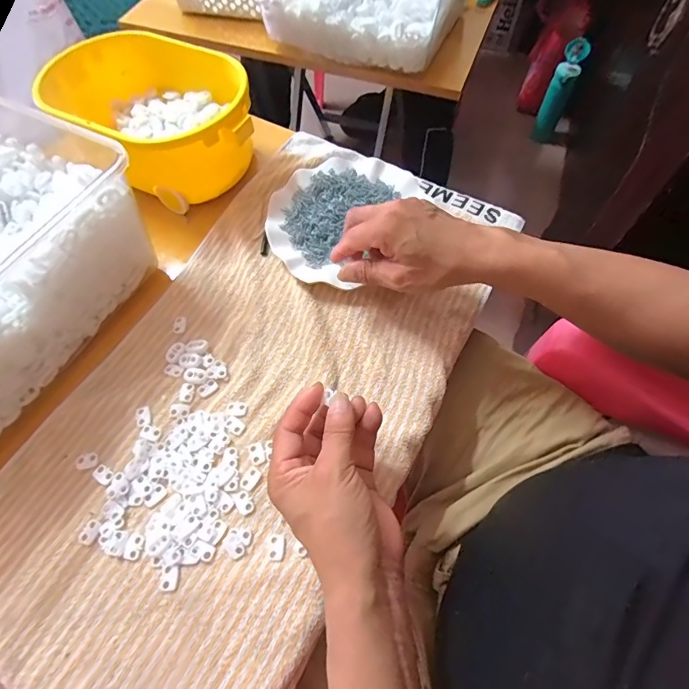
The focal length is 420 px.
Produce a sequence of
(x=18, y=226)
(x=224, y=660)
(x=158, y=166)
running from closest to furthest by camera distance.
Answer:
(x=224, y=660), (x=18, y=226), (x=158, y=166)

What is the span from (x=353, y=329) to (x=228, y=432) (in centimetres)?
15.5

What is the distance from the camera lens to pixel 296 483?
0.937ft

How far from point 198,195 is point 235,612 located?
1.386 feet

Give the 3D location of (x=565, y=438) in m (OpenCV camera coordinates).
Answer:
(0.219, 0.093, 0.418)

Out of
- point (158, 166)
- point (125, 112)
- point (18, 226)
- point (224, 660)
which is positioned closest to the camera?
point (224, 660)

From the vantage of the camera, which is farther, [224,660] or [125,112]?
[125,112]

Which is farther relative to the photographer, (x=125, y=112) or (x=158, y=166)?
(x=125, y=112)

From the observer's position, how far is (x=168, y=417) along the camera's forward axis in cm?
38.6

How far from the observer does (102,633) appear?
313 mm

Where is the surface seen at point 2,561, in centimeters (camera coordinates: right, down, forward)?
(-27.7, 17.6, 34.2)

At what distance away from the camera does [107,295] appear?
0.415 meters

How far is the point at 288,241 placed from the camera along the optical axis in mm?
461

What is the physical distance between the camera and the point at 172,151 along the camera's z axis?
43.0 centimetres

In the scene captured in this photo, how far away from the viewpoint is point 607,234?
130.0cm

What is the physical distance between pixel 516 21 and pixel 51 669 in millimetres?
1942

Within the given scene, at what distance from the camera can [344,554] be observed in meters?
0.249

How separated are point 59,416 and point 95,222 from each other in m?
0.187

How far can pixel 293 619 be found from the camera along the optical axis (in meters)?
0.314

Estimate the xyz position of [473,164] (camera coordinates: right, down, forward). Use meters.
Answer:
(0.480, -0.668, 1.567)

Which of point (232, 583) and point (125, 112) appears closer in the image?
point (232, 583)

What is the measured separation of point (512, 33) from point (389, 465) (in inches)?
68.16

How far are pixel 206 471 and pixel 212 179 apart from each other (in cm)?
31.9
